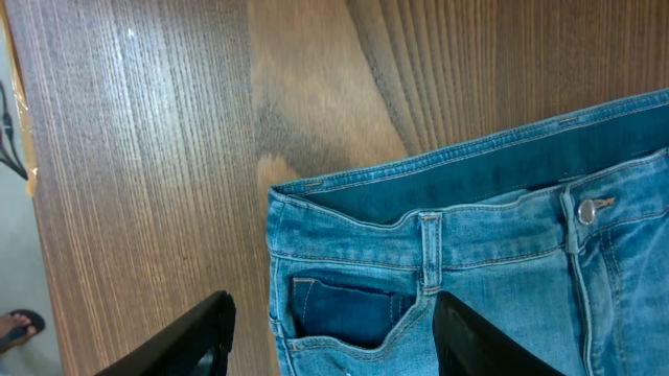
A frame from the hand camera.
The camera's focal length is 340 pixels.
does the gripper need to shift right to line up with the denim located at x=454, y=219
Yes
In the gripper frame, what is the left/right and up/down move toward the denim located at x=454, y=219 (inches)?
right 2.9 and down 1.4
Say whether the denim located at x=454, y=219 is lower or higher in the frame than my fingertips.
Higher
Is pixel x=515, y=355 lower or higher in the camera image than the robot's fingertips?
Lower
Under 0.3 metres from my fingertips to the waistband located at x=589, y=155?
Yes
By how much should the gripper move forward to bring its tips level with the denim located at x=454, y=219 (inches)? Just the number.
4.1
